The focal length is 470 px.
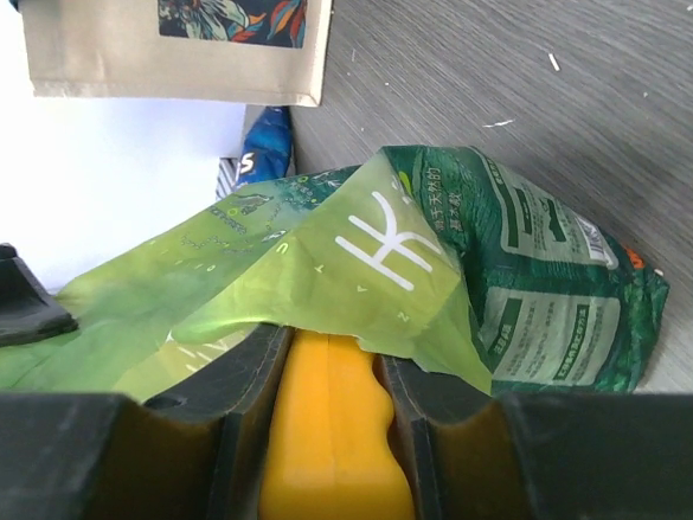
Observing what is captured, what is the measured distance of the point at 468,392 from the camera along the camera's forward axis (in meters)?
0.080

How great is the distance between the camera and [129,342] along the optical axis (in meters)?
0.162

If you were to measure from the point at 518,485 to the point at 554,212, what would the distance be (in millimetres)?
202

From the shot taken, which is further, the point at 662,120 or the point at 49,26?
the point at 49,26

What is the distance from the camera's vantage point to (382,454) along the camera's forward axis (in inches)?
2.83

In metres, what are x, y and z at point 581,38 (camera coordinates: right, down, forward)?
(0.122, -0.115, 0.239)

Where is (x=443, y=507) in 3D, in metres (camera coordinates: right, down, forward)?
(0.012, 0.031, 0.058)

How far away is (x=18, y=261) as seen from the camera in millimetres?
228

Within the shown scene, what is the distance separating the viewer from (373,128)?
41.0 cm

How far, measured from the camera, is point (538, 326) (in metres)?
0.191

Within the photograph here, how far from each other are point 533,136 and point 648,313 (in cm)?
11.6

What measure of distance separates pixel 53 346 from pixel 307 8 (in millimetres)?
385

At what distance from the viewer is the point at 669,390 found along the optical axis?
225mm

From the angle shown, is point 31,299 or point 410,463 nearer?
point 410,463

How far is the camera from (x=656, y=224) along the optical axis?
0.220 meters

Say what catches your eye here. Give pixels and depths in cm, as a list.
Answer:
- orange scoop handle (331, 449): 7.2 cm

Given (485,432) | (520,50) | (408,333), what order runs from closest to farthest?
(485,432) < (408,333) < (520,50)

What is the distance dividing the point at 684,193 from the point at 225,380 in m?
0.220
